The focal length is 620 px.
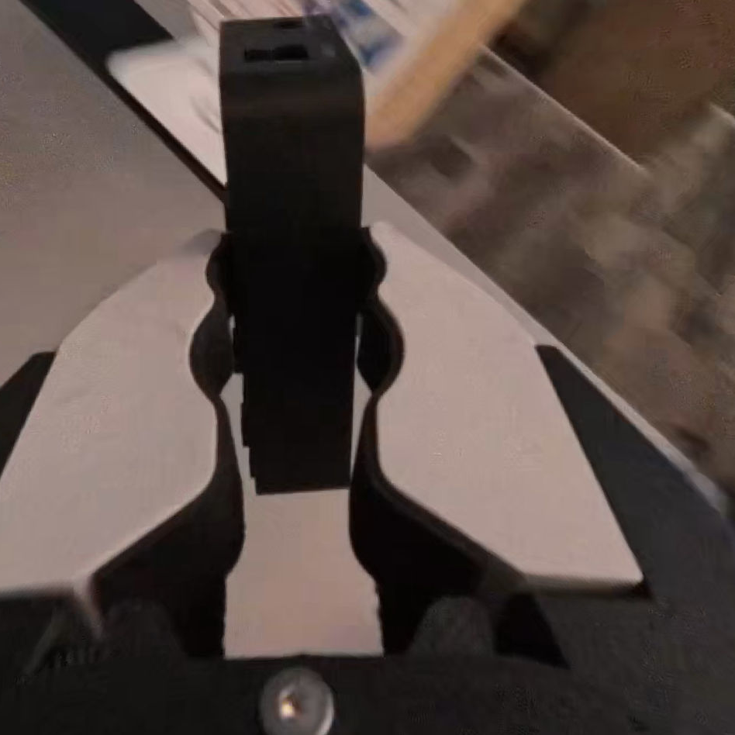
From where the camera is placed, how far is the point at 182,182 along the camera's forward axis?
0.509 metres

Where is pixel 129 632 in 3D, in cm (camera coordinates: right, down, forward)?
(-2.3, 2.4, 6.1)

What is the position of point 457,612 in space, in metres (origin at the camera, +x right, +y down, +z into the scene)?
(0.008, 0.022, 0.065)

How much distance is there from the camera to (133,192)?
0.482 meters

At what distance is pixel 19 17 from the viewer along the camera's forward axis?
1.719 feet

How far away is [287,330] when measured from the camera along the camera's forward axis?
0.403 ft

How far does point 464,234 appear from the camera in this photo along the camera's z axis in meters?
1.871

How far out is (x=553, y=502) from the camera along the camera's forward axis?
7.7 centimetres

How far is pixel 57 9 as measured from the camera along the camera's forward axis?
55.2cm

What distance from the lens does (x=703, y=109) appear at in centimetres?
239.6

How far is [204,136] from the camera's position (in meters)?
0.545
